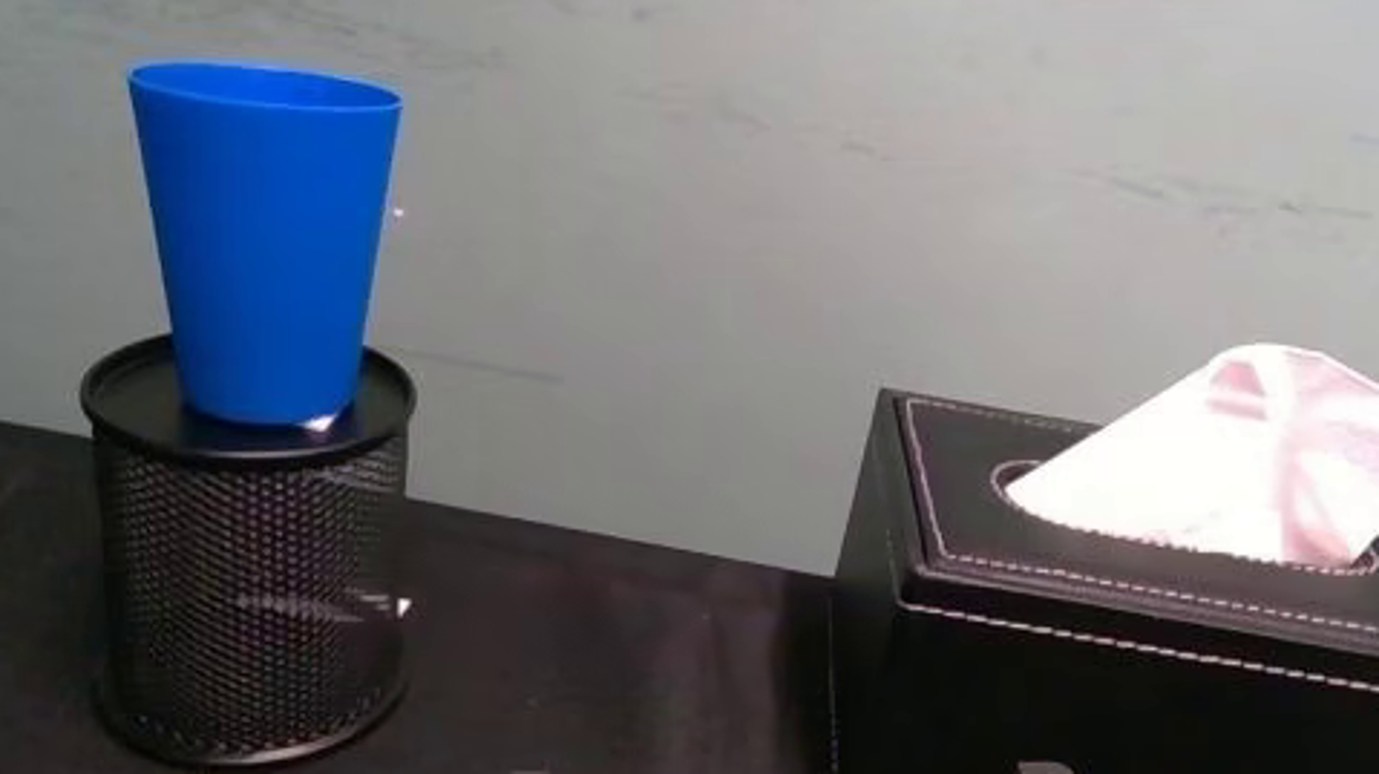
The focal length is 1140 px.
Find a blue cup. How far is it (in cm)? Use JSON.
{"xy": [263, 162], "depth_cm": 25.3}
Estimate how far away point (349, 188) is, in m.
0.266
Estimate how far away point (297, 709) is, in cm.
30.7
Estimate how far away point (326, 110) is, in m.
0.253
